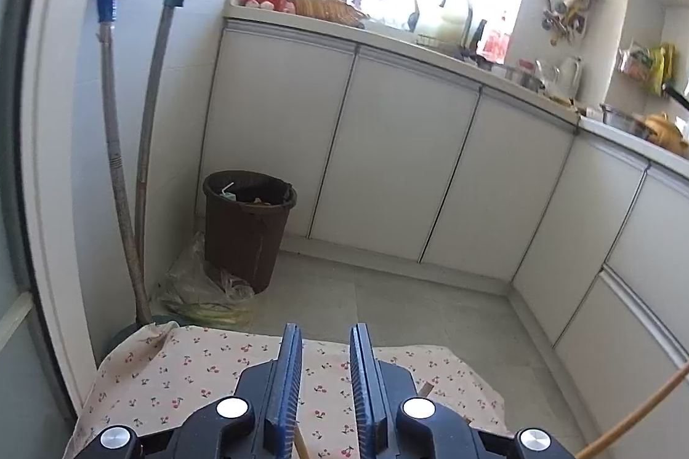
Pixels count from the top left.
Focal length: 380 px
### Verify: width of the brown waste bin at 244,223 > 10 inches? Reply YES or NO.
NO

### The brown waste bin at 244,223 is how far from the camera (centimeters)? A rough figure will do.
94 centimeters

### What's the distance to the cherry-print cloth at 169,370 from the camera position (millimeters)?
474 millimeters

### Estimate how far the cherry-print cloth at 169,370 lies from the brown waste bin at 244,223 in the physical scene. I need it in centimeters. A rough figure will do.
52 centimeters

